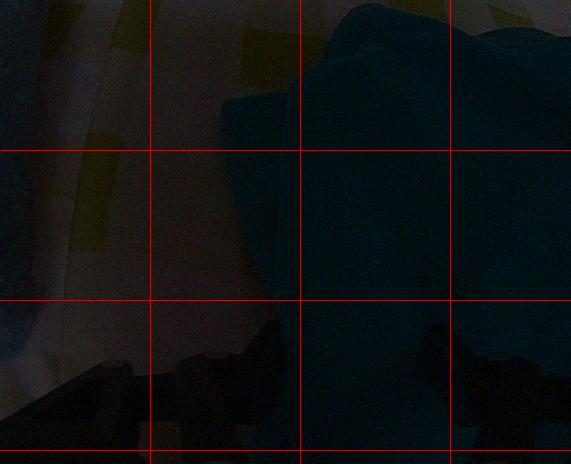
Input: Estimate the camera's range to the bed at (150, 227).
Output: Looks like 18.5 centimeters.
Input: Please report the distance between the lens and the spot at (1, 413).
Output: Around 14.3 centimeters.
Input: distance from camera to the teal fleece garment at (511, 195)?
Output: About 16.1 centimeters.
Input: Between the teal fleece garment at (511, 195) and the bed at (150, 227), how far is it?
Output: roughly 14.0 centimeters
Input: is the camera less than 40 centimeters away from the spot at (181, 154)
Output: Yes.
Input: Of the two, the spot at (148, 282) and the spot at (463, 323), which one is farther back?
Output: I think the spot at (148, 282).
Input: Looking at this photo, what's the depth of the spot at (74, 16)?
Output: It's 24.8 centimeters away.
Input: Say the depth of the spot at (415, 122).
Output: About 16.6 centimeters.
